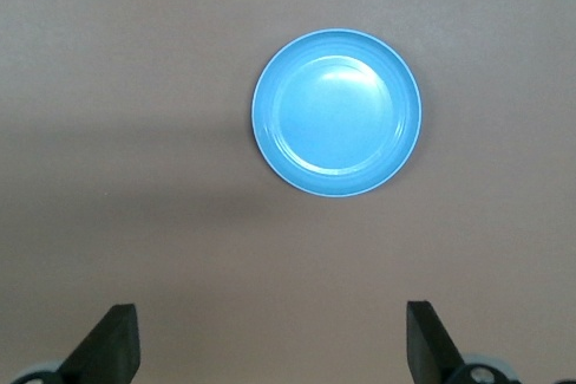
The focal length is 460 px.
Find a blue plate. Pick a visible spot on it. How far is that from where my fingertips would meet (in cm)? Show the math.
Where the fingertips would meet: pixel (273, 308), depth ≈ 16.4 cm
Blue plate: pixel (336, 110), depth ≈ 55.2 cm
Ahead = object depth - fingertip depth = 55.2 - 16.4 = 38.8 cm
Right of the fingertips ≈ 5.1 cm
Down from the fingertips ≈ -9.8 cm
Straight-line distance = √(ahead² + right² + down²) = √(38.8² + 5.1² + (-9.8)²) = 40.3 cm
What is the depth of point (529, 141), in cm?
55.4
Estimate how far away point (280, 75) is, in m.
0.543
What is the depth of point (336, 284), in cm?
59.2
